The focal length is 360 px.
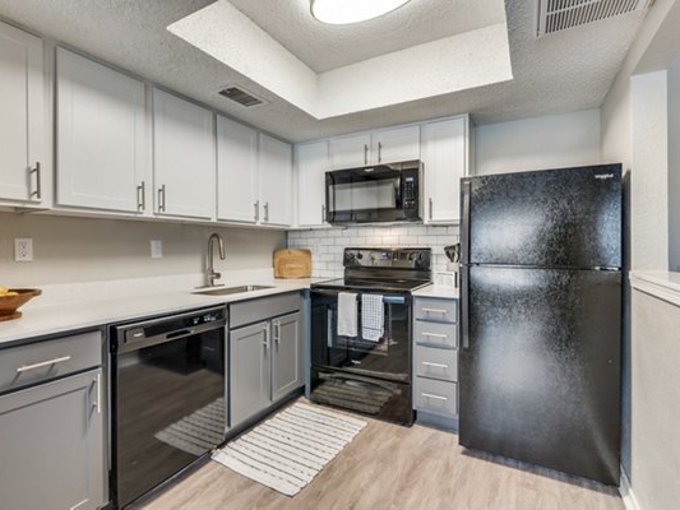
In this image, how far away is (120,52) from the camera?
1.81m

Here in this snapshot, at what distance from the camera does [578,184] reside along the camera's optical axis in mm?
1895

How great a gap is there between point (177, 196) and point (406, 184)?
1.64 metres

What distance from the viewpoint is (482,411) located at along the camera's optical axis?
2.12m

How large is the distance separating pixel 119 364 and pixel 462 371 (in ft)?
6.01

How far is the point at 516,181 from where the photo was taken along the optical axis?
2.02 metres

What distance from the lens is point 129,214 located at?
199cm

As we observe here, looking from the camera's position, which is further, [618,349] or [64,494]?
[618,349]

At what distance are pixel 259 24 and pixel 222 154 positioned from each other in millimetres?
876

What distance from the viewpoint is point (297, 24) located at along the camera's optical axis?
2144mm

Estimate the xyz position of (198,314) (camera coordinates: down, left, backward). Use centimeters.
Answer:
(33, 78, -194)

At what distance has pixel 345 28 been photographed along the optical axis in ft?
7.26

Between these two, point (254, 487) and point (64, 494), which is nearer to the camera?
point (64, 494)

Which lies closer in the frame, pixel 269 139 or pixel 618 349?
pixel 618 349

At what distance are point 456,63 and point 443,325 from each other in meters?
1.69

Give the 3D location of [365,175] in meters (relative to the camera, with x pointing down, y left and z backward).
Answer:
(-0.65, -0.20, -2.93)

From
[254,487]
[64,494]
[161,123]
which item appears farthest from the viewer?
[161,123]

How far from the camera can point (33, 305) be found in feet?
5.87

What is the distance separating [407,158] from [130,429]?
255 centimetres

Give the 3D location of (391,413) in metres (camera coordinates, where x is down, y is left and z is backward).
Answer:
(1.11, -0.35, -2.52)

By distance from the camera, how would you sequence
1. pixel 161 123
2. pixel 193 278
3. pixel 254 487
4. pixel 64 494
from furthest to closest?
pixel 193 278, pixel 161 123, pixel 254 487, pixel 64 494

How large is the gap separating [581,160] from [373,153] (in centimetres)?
157

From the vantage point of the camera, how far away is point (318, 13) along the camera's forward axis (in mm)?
1717
